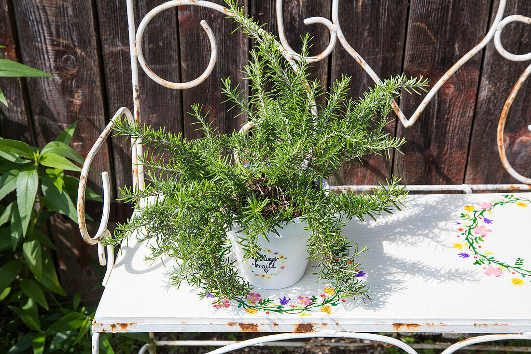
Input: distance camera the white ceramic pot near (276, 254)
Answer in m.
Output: 0.947 m
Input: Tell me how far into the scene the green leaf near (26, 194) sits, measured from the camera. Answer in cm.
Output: 113.7 cm
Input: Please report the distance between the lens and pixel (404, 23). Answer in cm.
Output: 121.3 cm
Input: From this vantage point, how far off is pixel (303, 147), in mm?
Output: 910 mm
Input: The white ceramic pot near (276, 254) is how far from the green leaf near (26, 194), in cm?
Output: 47.5 cm
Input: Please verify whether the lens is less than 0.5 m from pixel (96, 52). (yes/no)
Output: no
